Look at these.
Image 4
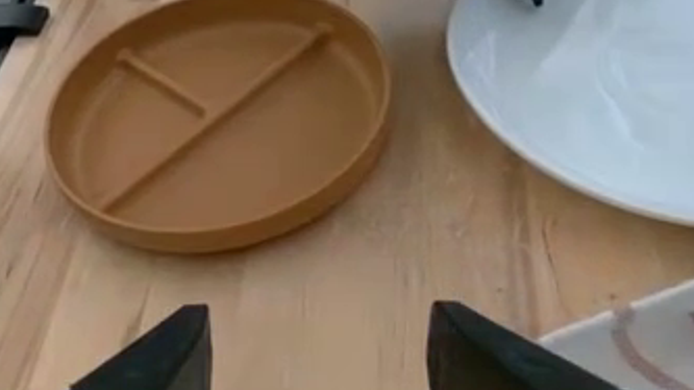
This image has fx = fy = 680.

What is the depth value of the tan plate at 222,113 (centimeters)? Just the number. 35.6
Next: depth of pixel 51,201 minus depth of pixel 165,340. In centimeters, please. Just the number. 25.3
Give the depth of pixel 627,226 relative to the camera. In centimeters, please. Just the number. 30.2
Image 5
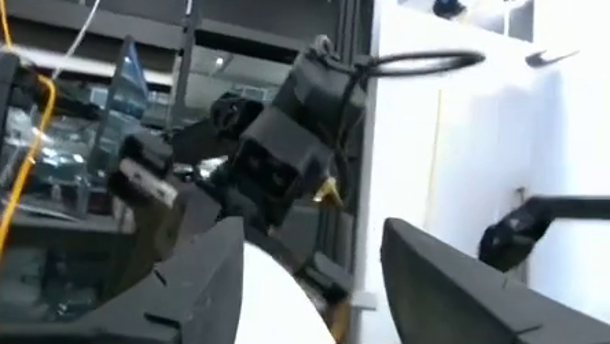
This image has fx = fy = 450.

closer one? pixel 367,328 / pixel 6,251 pixel 6,251
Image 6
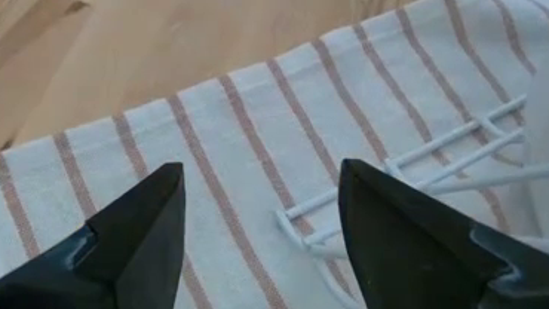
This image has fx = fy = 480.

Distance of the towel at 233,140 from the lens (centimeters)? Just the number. 26.1
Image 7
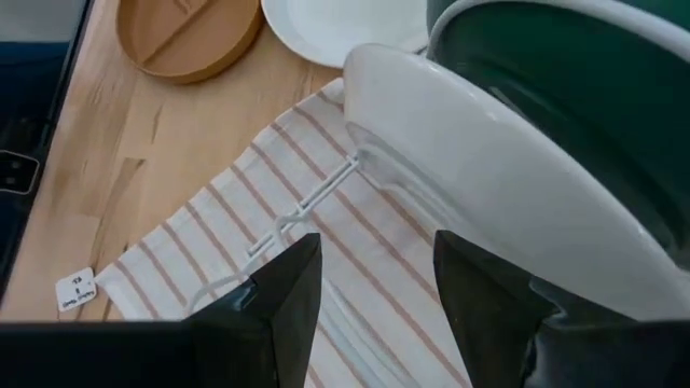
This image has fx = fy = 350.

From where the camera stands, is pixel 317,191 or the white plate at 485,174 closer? white plate at 485,174
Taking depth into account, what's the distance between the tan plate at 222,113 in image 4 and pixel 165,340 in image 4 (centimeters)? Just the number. 28.2
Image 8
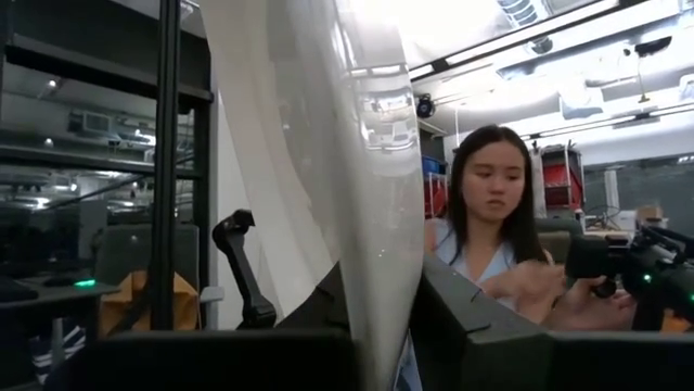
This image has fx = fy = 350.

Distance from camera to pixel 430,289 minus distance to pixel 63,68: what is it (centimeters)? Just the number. -195.9
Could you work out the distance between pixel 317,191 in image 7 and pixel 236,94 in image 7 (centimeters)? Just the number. 15.2
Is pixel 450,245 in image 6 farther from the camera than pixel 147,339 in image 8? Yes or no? Yes.
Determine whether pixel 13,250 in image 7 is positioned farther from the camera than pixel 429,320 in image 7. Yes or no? Yes.
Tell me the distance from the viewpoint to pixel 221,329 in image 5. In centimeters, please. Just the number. 7.8
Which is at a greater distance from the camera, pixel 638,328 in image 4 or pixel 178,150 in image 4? pixel 178,150 in image 4
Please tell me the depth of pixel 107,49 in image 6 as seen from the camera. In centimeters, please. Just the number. 26.4
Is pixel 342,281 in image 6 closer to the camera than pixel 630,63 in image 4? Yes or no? Yes.
